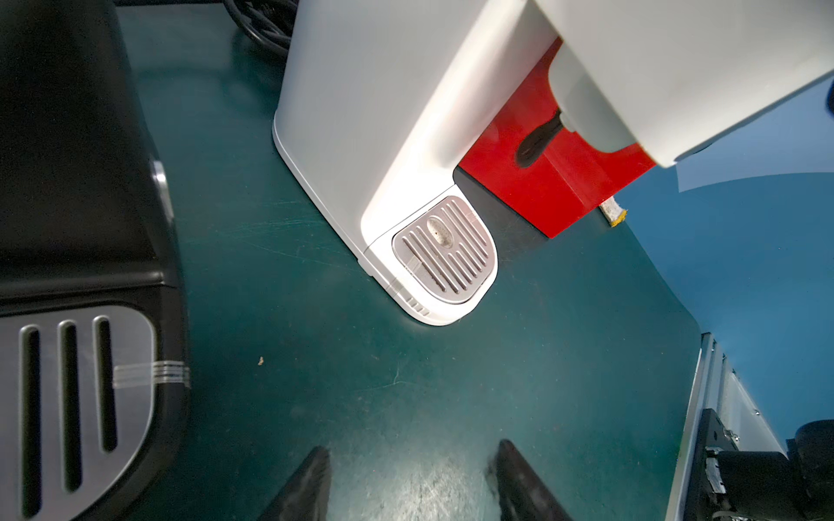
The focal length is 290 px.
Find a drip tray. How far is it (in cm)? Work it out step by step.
Location: (444, 248)
Opposite edges: (421, 215), (476, 290)
Span in the image = √((476 - 421)² + (290 - 215)²) = 93 px
Actual span ≈ 6.7 cm
Depth = focal length · actual span / span in the image = 290 · 6.7 / 93 = 20.9 cm
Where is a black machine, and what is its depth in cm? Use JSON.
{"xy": [94, 353], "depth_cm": 10.8}
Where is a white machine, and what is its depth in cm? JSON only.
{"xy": [401, 77], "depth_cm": 12.8}
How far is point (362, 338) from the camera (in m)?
0.181
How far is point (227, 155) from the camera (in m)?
0.180
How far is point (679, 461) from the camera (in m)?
0.310
